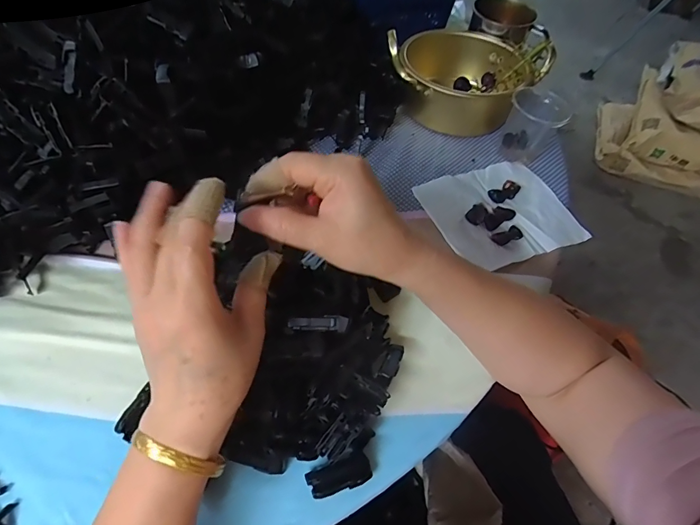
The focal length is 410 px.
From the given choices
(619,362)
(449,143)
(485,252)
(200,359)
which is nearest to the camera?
(200,359)

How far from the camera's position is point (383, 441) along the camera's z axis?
0.33 meters

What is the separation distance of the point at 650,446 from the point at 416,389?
0.17 m

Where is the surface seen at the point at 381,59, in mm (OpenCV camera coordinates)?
(45, -287, 574)

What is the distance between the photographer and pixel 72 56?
1.102 ft

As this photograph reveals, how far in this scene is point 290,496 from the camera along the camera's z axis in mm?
296

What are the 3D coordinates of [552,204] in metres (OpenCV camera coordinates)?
(0.246, -0.070, 0.492)

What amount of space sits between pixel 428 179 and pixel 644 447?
0.34 m

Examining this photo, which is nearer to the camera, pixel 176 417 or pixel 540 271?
pixel 176 417

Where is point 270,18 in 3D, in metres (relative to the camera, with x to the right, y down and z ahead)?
(-0.089, -0.275, 0.457)

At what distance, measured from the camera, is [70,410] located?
31.9 cm

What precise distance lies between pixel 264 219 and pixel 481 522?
437mm

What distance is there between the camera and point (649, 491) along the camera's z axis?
0.24 metres

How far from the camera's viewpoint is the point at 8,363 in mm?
337

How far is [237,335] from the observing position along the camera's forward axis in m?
0.23

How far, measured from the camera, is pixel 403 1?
0.77m

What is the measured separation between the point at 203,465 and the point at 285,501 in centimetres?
9.3

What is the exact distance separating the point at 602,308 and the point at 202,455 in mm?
1545

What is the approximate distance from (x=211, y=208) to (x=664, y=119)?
6.767ft

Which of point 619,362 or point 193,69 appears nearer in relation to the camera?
point 619,362

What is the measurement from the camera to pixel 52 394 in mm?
325

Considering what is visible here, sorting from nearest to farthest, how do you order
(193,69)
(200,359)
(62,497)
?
1. (200,359)
2. (62,497)
3. (193,69)

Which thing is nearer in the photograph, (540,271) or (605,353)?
(605,353)
